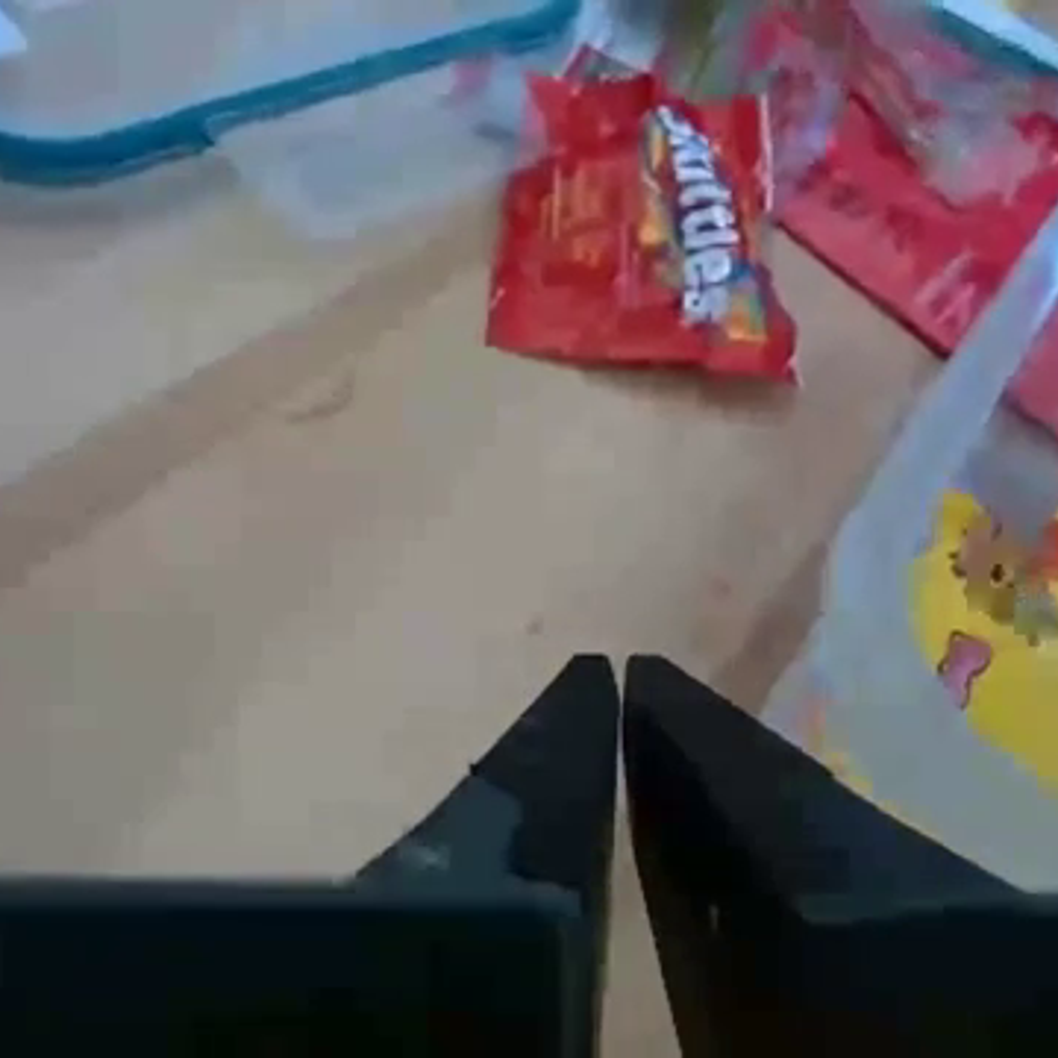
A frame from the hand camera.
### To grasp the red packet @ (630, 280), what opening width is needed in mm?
61

